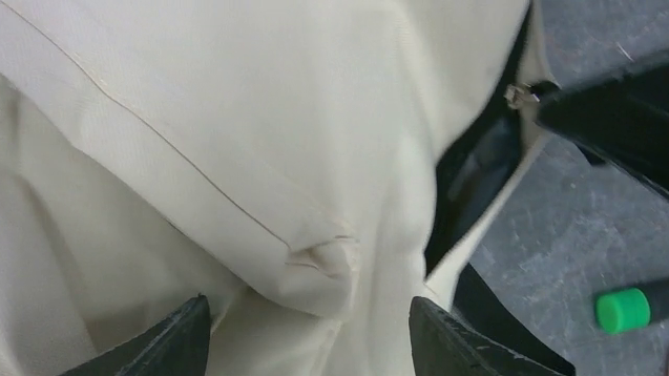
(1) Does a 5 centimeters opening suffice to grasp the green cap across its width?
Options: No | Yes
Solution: Yes
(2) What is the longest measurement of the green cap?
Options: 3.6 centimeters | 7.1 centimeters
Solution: 3.6 centimeters
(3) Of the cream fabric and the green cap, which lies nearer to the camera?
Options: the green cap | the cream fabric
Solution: the cream fabric
